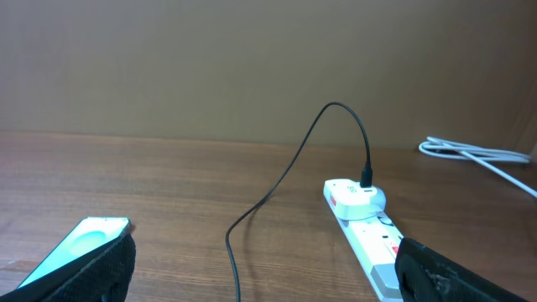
my fingertips and the phone at <97, 230>: how far apart? Answer: 0.348 m
